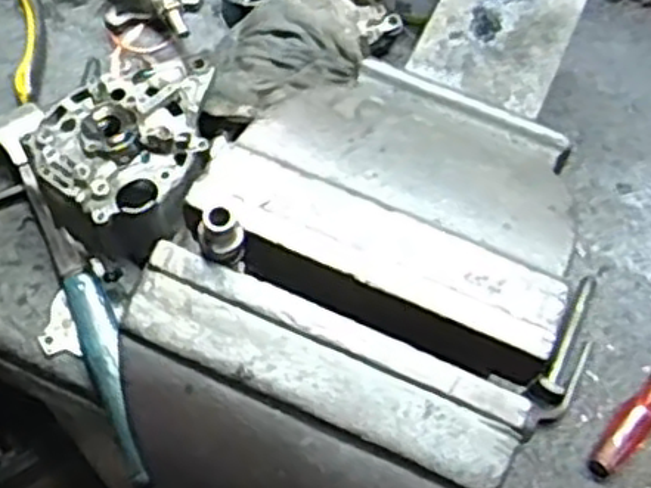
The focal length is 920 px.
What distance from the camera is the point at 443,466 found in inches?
16.64

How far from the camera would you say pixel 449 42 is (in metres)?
0.68

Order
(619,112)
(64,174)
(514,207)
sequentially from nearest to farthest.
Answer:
(514,207)
(64,174)
(619,112)

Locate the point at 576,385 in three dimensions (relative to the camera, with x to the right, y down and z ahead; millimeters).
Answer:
(196, 111, 723)

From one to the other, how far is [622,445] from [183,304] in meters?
0.39

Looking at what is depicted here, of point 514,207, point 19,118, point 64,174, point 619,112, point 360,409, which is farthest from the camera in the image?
point 619,112

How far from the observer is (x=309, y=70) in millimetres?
804

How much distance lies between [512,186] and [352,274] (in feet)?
0.39

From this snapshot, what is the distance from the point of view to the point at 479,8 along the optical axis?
0.69 metres

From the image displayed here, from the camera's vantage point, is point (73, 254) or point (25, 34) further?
point (25, 34)

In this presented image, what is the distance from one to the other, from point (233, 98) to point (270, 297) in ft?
1.18

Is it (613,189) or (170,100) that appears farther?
(613,189)

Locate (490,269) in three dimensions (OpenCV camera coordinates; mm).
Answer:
(83, 13, 465)

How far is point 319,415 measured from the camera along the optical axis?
43.2 cm

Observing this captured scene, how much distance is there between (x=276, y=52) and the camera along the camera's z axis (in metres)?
0.80

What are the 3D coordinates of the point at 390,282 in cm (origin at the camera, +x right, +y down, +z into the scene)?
(3.2, 1.9, 45.6)

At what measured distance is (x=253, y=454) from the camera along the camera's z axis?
442 mm

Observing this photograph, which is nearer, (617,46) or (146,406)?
(146,406)

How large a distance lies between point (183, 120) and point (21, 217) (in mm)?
172

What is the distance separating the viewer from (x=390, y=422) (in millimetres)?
429

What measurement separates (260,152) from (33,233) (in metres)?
0.34

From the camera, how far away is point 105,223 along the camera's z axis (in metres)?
0.68

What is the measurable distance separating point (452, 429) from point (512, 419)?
2.9cm
